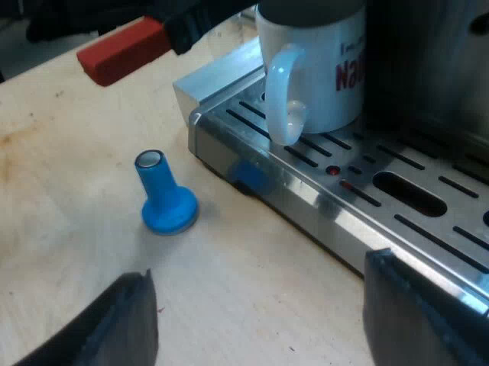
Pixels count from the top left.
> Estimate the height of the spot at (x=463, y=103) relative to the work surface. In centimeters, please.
8.4 centimeters
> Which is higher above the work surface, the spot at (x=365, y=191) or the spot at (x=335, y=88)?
The spot at (x=335, y=88)
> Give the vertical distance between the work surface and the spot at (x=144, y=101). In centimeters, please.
0.0 centimeters
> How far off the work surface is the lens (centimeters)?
30.4 centimeters
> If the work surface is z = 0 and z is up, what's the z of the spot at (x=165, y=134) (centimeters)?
0.0 centimeters
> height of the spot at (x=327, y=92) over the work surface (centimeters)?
9.5 centimeters
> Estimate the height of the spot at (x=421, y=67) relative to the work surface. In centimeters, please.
10.0 centimeters
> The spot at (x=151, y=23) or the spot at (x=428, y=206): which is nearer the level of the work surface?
The spot at (x=428, y=206)
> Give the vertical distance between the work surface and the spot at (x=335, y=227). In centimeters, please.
4.5 centimeters
